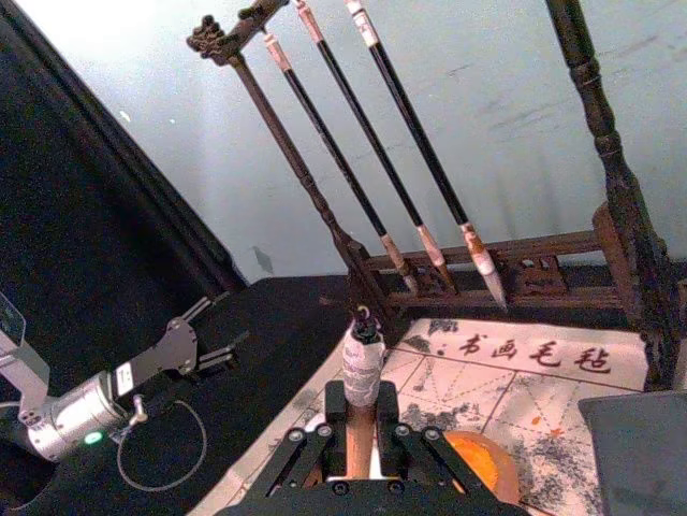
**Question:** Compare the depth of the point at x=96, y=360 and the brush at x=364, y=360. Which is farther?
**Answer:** The point at x=96, y=360

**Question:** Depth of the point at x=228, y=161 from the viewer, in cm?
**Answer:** Roughly 73.4 cm

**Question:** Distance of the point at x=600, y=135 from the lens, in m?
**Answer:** Roughly 0.222 m

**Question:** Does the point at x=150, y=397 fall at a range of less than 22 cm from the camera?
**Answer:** No

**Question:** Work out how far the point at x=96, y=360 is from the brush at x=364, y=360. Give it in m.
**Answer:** Roughly 0.946 m

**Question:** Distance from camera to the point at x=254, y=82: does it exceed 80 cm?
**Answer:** No

